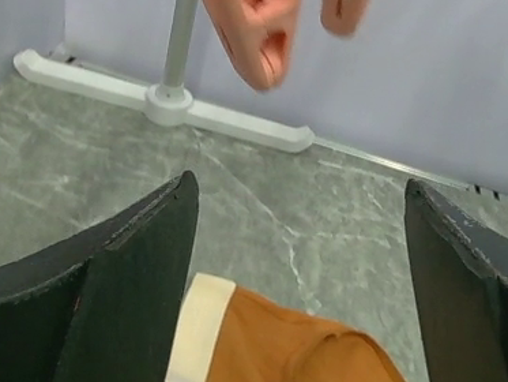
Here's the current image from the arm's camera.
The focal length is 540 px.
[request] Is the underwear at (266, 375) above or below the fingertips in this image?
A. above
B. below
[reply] B.
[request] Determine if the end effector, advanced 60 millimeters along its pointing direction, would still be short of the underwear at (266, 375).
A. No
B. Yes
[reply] A.
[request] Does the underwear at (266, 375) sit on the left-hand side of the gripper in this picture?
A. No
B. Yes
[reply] B.
